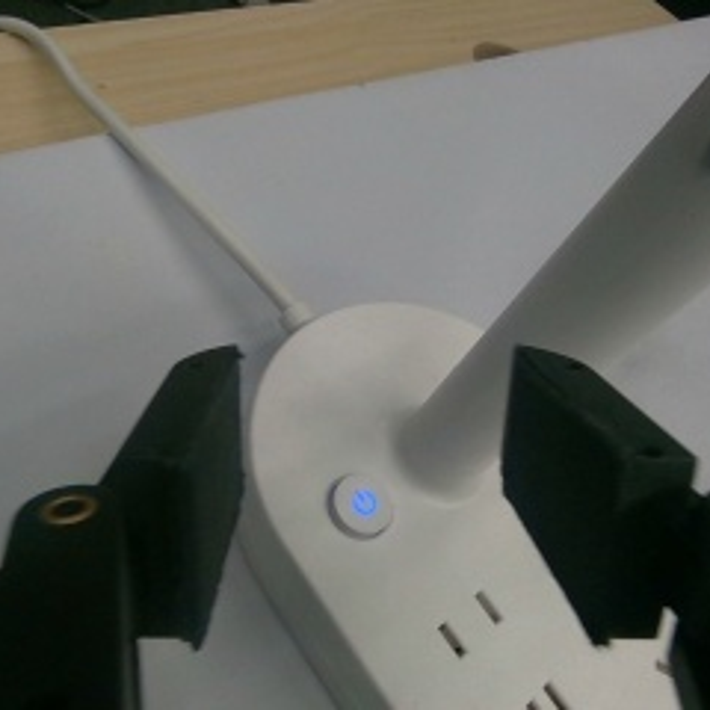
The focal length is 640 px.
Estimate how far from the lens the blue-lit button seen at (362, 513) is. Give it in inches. It's about 6.0 in away.
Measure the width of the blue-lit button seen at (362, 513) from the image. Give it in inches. 0.6 in or so.
